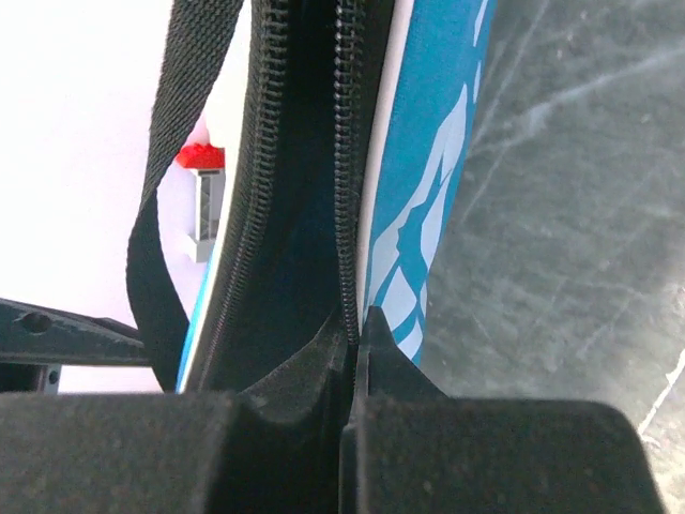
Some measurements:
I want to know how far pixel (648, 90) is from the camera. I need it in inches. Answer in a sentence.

The camera is separated from pixel (648, 90) by 7.6 in.

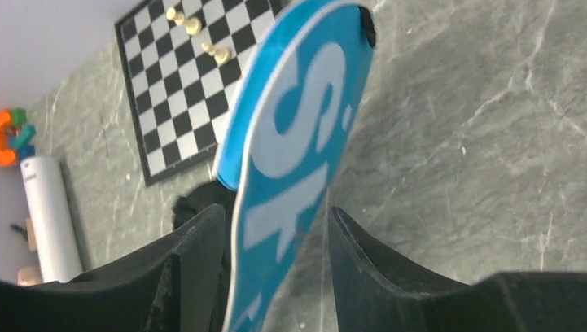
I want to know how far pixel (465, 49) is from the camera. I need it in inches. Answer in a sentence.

The camera is separated from pixel (465, 49) by 15.4 in.

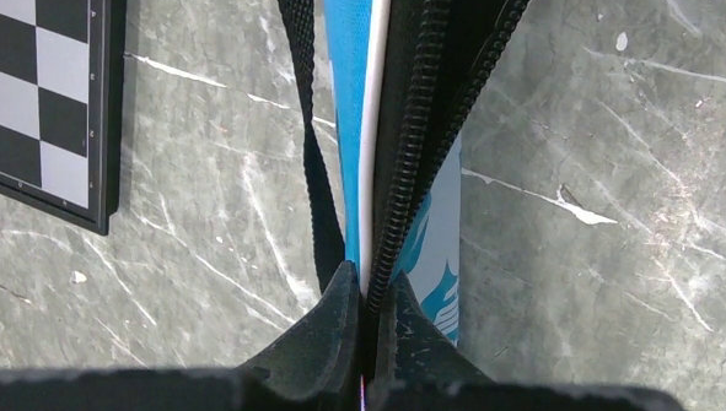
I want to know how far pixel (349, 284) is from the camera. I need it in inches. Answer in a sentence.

The camera is separated from pixel (349, 284) by 4.8 in.

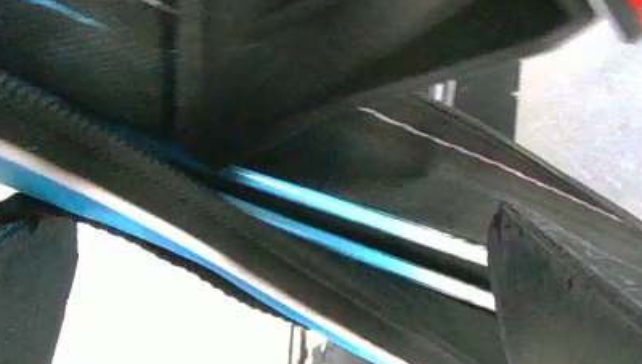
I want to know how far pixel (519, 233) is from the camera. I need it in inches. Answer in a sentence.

The camera is separated from pixel (519, 233) by 5.1 in.

